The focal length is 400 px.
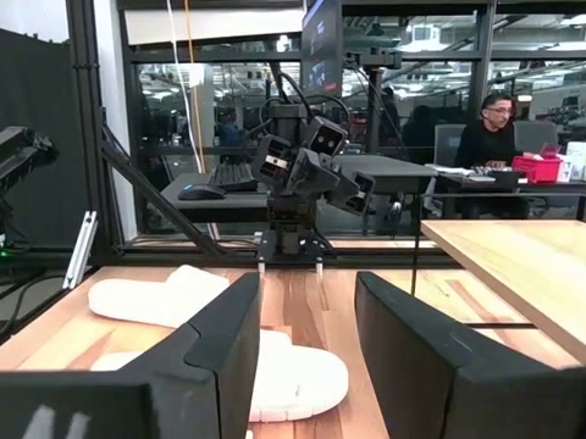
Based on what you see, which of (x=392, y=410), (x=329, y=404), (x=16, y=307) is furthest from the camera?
(x=16, y=307)

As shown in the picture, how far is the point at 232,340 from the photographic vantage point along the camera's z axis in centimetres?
6.7

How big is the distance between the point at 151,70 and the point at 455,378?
3.888 meters

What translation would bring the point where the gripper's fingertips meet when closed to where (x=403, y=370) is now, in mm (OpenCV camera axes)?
(16, 10, -33)

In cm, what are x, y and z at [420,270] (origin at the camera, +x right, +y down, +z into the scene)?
(23.9, 9.6, 75.6)

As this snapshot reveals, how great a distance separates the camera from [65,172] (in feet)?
9.779

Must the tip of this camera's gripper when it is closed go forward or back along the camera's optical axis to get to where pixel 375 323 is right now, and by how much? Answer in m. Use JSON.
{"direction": "back", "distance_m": 0.020}

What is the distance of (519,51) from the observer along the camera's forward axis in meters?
3.680

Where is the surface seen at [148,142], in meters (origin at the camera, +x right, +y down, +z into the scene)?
(-1.321, -0.705, 3.535)

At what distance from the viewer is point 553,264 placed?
1.157 feet

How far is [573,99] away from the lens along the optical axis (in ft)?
12.271

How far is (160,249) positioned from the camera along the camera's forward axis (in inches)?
31.36

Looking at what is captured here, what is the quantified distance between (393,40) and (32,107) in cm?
304.5

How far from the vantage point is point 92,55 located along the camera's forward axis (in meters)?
0.673

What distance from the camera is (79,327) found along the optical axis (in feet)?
1.700

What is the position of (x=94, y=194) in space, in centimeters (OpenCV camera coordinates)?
(-37.3, -4.7, 72.2)

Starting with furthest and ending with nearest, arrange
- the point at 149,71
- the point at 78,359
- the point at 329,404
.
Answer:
the point at 149,71, the point at 78,359, the point at 329,404

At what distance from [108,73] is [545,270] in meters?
3.782

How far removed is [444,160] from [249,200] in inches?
109.41

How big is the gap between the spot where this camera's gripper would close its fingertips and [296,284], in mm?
577

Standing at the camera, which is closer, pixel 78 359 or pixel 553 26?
pixel 78 359

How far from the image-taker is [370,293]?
9.1cm

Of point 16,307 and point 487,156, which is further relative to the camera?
point 487,156

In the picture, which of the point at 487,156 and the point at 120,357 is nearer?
the point at 120,357

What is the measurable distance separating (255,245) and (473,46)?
11.996 ft

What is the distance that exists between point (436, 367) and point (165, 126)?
3.758 meters

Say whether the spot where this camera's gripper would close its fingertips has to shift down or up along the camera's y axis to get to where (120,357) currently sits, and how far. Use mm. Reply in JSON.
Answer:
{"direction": "down", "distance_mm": 127}
